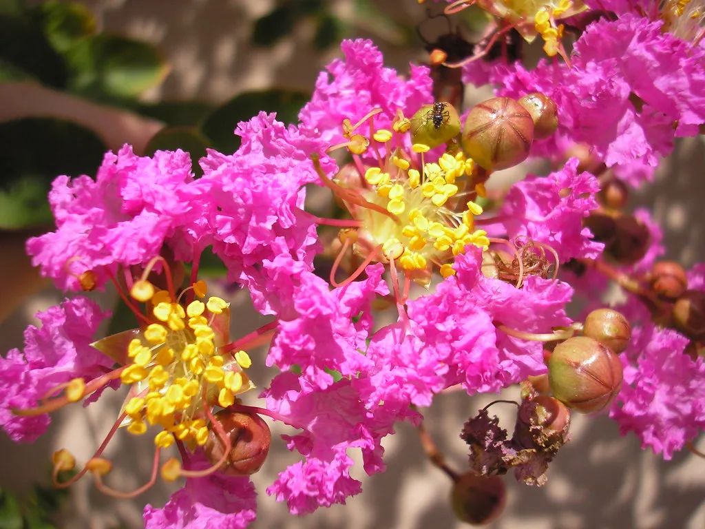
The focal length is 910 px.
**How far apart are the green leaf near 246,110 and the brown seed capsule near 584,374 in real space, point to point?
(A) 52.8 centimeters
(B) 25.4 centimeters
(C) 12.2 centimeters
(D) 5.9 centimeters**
D

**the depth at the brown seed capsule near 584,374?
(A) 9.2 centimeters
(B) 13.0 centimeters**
A

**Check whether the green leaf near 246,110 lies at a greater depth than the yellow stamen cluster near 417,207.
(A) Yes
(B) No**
A

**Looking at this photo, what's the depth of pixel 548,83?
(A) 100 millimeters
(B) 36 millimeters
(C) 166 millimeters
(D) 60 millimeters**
A

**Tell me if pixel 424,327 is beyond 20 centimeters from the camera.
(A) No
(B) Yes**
A

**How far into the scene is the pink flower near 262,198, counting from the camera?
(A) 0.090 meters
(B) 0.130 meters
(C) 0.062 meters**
A

